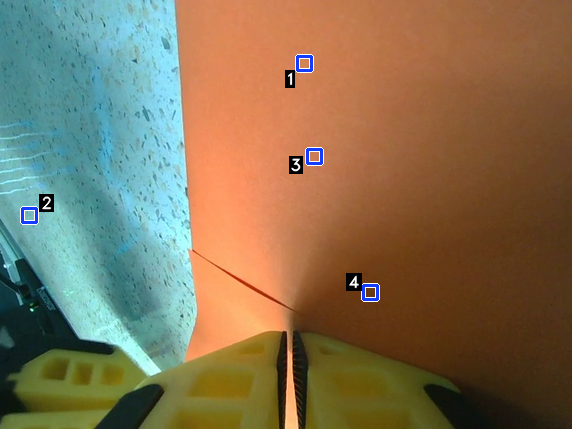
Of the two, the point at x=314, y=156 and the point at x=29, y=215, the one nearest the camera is the point at x=314, y=156.
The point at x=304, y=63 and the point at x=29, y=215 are 35.6 centimeters apart.
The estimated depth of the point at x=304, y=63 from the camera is 6.3 centimeters.
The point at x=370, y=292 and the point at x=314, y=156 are 2.9 centimeters apart.
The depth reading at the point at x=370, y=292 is 6.9 centimeters.
